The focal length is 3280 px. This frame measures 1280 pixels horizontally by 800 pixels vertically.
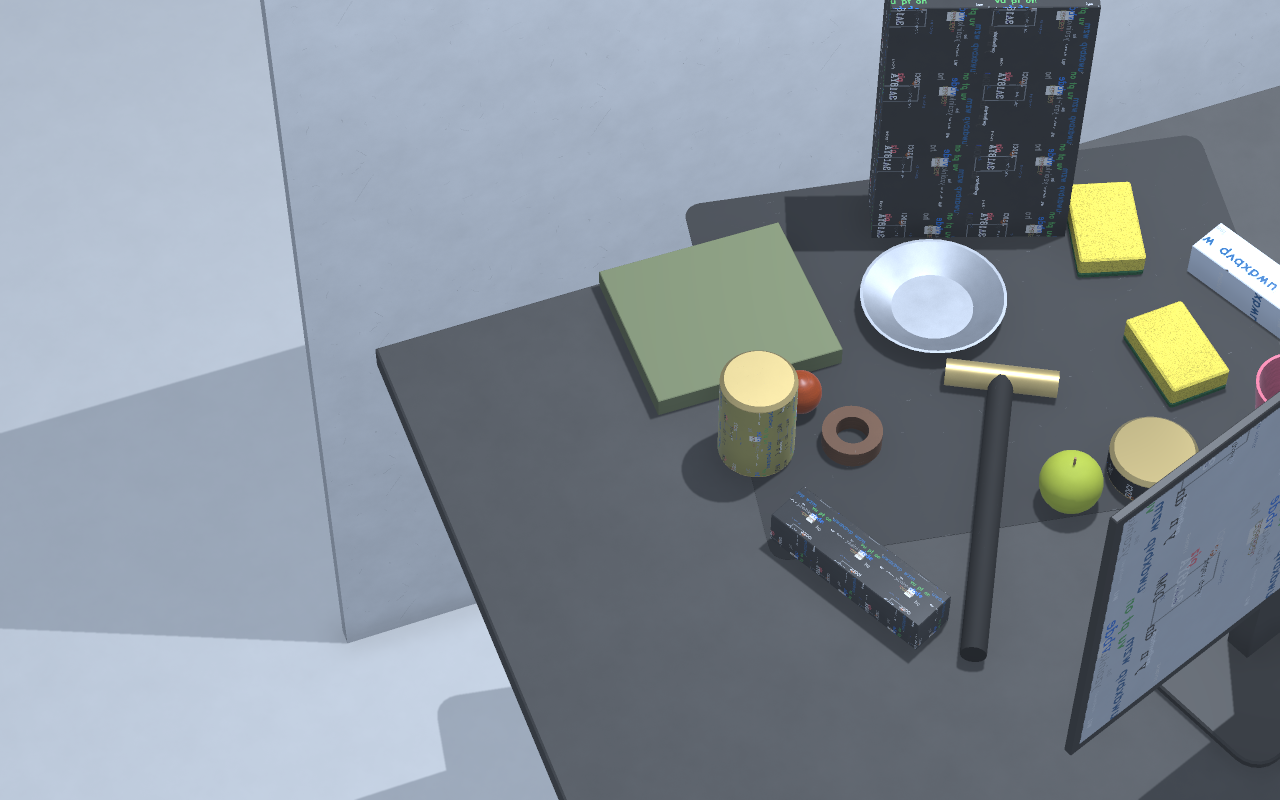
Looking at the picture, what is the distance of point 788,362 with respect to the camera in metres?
3.088

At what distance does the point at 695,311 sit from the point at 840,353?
0.149 meters

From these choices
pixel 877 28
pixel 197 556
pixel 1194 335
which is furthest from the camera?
pixel 197 556

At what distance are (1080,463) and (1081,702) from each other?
1.275 ft

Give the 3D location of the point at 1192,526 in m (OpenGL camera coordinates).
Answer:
(0.447, -0.102, -2.656)

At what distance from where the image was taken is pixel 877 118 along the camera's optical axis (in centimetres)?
322.8

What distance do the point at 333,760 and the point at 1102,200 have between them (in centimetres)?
127.1

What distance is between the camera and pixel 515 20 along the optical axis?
3.362 meters

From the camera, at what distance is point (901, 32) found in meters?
3.084

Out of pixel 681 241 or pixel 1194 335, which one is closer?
pixel 1194 335

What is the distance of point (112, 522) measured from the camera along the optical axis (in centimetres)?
423.4

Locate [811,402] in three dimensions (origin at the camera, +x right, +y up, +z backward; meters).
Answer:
(0.165, -0.002, -3.159)

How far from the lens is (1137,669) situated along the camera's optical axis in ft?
9.146

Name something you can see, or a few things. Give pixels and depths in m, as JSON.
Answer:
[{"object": "box", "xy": [979, 116], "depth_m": 3.178}]

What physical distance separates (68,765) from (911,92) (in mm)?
1489

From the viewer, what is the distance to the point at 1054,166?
3.237 meters

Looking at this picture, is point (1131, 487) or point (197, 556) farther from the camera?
point (197, 556)

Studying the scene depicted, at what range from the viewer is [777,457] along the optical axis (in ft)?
10.232
